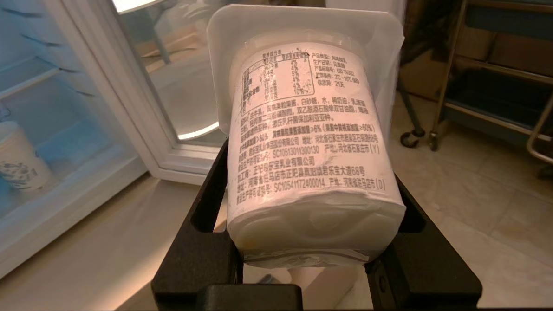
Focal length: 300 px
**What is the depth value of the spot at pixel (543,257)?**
126.0cm

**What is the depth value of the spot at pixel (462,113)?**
157.7cm

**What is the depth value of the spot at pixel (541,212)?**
140.2cm

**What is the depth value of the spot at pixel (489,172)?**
159.7cm

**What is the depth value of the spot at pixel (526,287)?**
119.0cm

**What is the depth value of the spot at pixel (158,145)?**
47.5cm

